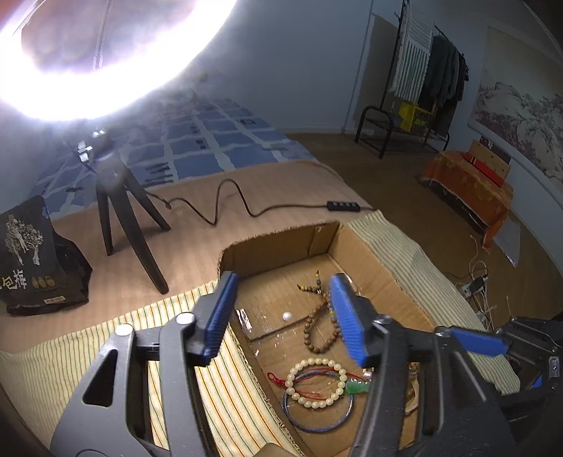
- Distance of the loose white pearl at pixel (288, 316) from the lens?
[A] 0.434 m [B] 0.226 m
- B
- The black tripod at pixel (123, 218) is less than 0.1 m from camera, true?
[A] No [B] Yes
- A
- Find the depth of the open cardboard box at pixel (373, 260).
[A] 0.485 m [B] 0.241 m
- B
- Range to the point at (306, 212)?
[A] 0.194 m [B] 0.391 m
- B
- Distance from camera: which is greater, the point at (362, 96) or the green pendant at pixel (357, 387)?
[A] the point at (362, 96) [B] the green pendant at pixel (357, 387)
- A
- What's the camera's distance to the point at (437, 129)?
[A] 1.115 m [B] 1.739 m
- B
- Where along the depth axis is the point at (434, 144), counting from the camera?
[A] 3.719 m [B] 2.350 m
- B
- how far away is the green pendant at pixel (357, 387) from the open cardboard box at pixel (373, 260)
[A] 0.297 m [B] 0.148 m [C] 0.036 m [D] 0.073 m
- B
